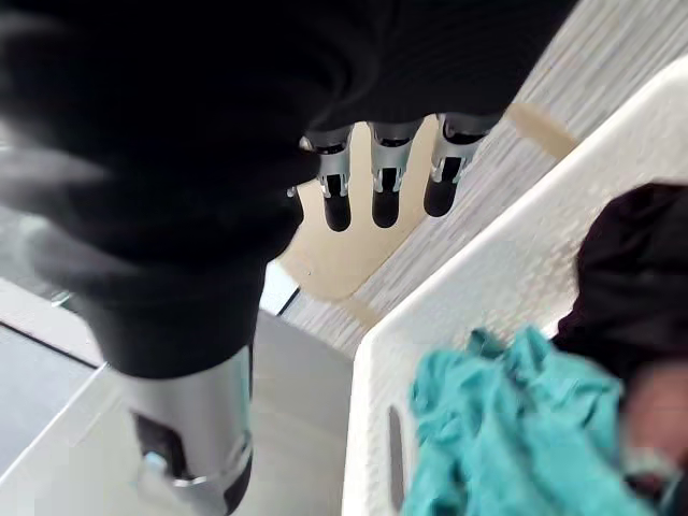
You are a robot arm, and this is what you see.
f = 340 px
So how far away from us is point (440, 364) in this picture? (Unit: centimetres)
Around 30.0 cm
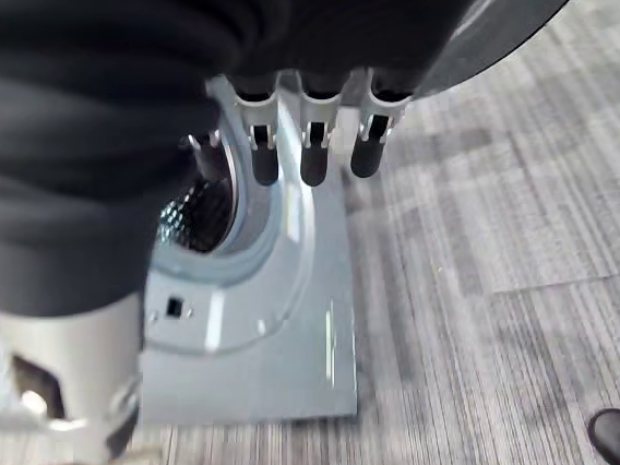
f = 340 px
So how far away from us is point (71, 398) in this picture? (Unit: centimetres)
Around 7.9 cm
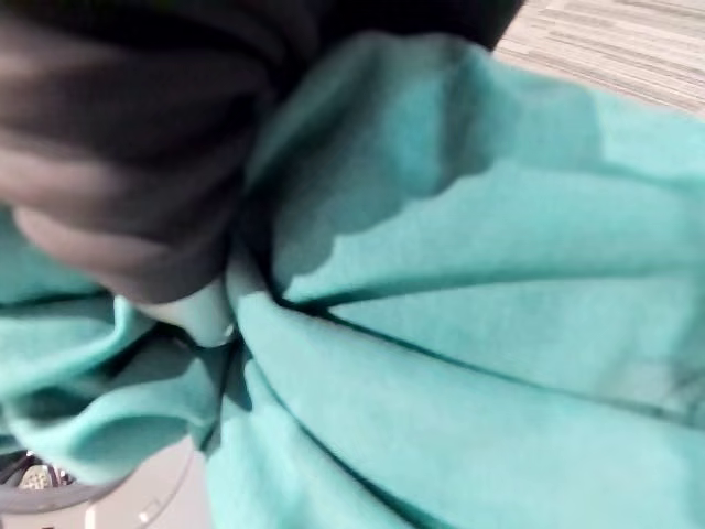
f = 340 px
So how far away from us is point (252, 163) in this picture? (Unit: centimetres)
Around 7.5 cm
